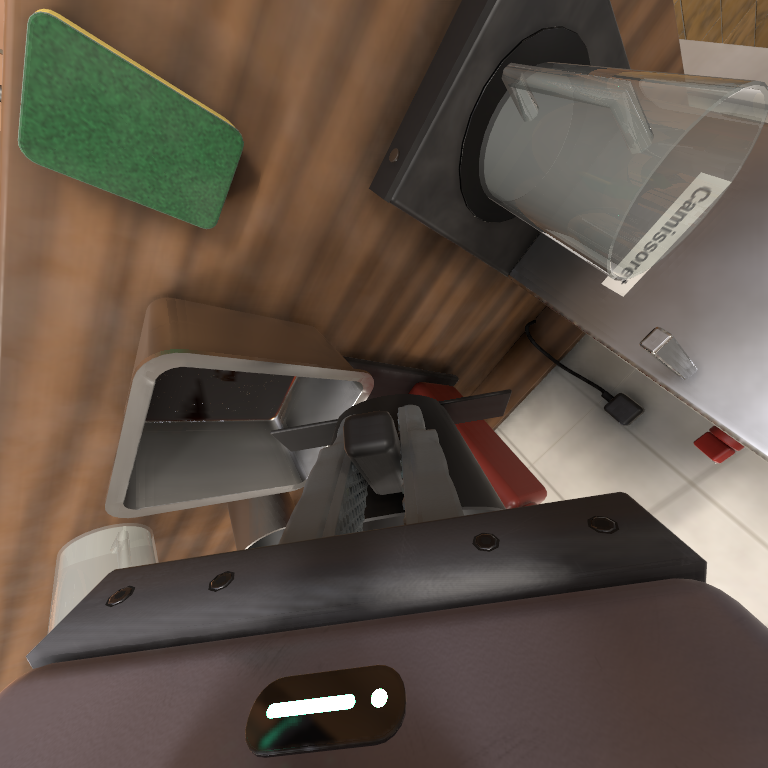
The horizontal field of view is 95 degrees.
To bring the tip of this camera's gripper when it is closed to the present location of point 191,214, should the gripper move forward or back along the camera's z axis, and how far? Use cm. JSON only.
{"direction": "forward", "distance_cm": 4.2}

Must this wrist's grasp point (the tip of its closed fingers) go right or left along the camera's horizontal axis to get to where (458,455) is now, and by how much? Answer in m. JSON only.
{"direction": "right", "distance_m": 0.042}

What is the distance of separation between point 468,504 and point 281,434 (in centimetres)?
13.7

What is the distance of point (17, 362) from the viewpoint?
26.3 centimetres

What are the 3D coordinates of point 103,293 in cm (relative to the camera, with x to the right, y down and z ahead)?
(-21.0, -6.8, 26.0)

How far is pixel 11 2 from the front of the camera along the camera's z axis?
0.534ft

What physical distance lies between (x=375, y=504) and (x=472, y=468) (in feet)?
0.20

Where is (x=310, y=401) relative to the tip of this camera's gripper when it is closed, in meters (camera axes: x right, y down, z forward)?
(-0.083, -0.005, 0.207)

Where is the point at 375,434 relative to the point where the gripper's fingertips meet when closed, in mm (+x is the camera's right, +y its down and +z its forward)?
(-3, -8, -68)

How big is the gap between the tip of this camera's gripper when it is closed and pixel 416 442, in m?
0.05

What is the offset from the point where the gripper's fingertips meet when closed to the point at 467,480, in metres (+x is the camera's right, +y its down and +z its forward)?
(0.044, 0.026, 0.000)

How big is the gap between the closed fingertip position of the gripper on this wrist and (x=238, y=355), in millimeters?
124

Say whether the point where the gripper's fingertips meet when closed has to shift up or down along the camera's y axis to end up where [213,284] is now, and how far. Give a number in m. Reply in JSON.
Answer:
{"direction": "up", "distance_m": 0.110}

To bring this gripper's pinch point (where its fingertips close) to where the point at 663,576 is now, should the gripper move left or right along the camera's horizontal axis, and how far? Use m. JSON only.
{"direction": "right", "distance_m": 0.041}

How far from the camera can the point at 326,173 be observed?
0.922ft

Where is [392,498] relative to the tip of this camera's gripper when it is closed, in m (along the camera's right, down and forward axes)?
(0.004, 0.031, -0.015)

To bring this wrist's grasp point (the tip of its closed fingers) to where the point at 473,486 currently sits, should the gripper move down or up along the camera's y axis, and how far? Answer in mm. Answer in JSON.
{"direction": "down", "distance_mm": 29}

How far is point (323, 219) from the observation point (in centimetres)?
30.5

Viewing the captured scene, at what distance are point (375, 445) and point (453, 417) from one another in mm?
149

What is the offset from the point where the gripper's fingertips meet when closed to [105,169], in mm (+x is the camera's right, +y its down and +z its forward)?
(-154, -144, 8)
